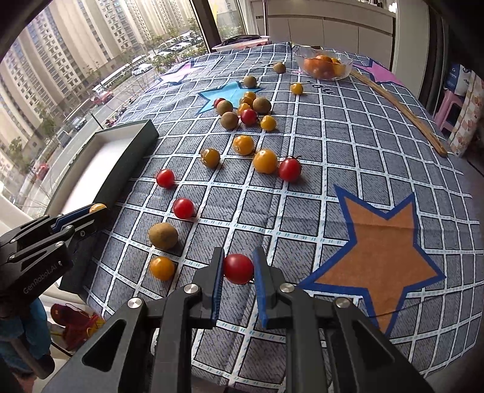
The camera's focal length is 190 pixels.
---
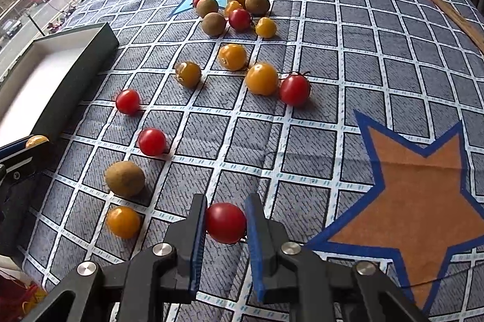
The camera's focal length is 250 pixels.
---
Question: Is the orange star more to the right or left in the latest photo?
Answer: right

